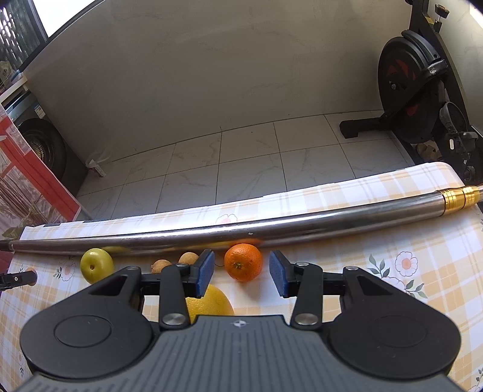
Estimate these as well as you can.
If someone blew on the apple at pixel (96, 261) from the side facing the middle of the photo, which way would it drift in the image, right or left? left
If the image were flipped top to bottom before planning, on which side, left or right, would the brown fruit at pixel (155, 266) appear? left
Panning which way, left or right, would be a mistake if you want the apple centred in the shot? right
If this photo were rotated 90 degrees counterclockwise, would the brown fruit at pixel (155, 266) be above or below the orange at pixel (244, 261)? below
